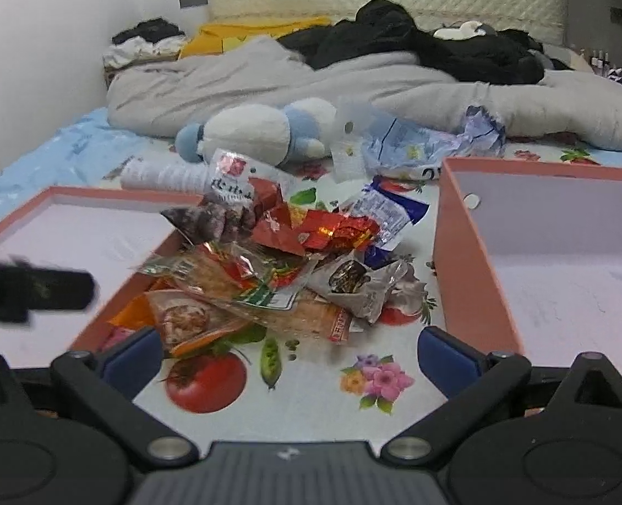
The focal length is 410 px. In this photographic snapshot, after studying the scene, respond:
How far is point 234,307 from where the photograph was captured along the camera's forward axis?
33.8 centimetres

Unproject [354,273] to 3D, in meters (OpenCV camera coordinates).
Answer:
(0.040, 0.019, 0.376)

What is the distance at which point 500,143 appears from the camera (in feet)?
1.942

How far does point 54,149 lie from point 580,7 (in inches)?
90.00

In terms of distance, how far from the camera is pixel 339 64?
2.709 ft

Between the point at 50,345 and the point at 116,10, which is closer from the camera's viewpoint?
the point at 50,345

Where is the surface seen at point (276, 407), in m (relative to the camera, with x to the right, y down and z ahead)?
(-0.025, 0.117, 0.293)

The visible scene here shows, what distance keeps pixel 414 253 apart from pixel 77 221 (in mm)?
472

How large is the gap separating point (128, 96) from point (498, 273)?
0.978 metres

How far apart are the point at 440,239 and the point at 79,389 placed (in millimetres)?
379

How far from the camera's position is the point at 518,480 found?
4.6cm

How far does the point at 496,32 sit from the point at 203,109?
1.242m

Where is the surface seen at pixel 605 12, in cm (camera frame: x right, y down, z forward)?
(152.9, -118.8, 139.8)

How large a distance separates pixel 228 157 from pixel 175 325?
0.900ft

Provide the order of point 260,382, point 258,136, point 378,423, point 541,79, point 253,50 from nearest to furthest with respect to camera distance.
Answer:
1. point 378,423
2. point 260,382
3. point 258,136
4. point 541,79
5. point 253,50

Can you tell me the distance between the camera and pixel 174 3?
1.862 m

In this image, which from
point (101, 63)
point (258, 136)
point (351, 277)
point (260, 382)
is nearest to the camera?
point (260, 382)

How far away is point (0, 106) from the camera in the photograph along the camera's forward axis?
3.700 feet

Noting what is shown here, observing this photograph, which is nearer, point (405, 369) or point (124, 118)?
point (405, 369)

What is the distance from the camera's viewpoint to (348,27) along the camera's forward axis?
3.398 ft

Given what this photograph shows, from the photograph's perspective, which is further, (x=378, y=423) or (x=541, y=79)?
(x=541, y=79)

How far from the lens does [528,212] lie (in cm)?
40.3

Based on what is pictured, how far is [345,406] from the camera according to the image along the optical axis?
0.291m
